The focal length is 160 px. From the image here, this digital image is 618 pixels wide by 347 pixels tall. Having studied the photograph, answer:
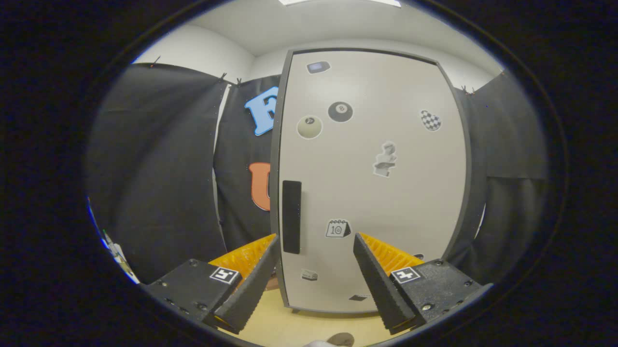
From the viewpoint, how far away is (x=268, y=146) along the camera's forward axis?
873 millimetres

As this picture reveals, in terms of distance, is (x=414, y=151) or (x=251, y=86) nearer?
(x=414, y=151)

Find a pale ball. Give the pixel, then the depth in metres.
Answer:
[309,127], 0.264 metres

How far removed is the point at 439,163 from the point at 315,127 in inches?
9.15

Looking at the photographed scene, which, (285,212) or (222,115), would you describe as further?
(222,115)

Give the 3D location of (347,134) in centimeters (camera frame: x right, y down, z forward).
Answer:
(5.5, -8.6, 24.8)

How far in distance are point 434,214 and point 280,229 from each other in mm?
294

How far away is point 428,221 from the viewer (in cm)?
22.1

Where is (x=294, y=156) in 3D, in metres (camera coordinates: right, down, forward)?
(-0.035, -0.047, 0.274)

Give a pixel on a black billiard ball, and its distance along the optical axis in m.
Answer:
(340,112), 0.248 m

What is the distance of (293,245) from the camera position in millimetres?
286

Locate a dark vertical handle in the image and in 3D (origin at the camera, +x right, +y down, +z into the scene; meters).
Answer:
(291,217), at (-0.041, 0.078, 0.281)

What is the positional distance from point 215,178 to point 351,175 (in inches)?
38.25

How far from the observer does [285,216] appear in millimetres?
284

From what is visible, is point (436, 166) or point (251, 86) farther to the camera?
point (251, 86)

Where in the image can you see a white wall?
(202,53)

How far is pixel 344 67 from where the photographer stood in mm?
240

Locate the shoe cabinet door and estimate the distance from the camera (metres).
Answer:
[386,203], 0.239 metres

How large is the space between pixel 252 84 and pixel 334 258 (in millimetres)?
1331

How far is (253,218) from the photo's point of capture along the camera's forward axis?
2.758 feet

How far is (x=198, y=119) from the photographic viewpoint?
30.30 inches

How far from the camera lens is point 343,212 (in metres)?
0.258

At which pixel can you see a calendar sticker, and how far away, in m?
(338, 229), 0.262 m
